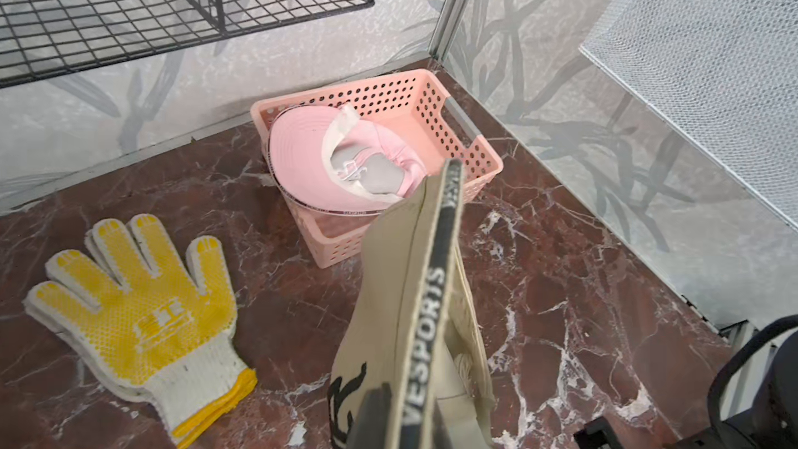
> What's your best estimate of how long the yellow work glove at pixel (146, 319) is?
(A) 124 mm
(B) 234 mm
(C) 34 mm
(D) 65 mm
(B)
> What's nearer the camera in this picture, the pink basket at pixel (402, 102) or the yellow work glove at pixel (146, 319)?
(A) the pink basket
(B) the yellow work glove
(B)
